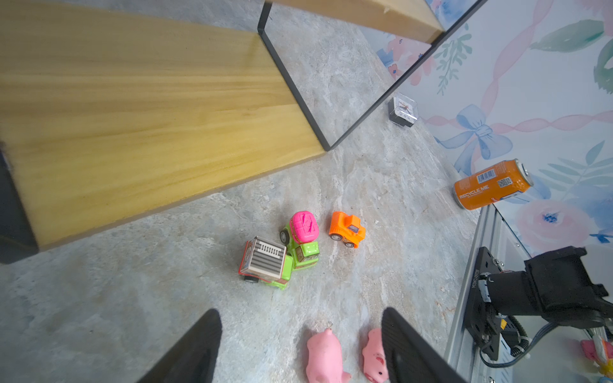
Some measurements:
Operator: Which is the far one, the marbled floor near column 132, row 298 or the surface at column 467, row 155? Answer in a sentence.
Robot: Checking the marbled floor near column 132, row 298 against the surface at column 467, row 155, the farther from the camera turns out to be the surface at column 467, row 155.
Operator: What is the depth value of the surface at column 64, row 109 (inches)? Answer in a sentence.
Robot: Measured from the camera, the surface at column 64, row 109 is 6.4 inches away.
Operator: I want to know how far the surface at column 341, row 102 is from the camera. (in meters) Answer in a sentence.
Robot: The surface at column 341, row 102 sits 0.389 meters from the camera.
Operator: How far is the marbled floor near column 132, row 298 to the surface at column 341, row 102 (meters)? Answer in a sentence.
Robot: The estimated distance from the surface at column 341, row 102 to the marbled floor near column 132, row 298 is 0.380 meters.
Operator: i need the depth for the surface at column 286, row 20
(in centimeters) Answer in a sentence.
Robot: In this image, the depth of the surface at column 286, row 20 is roughly 39.5 centimeters.
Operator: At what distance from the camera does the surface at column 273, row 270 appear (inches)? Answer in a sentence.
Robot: The distance from the camera to the surface at column 273, row 270 is 6.8 inches.
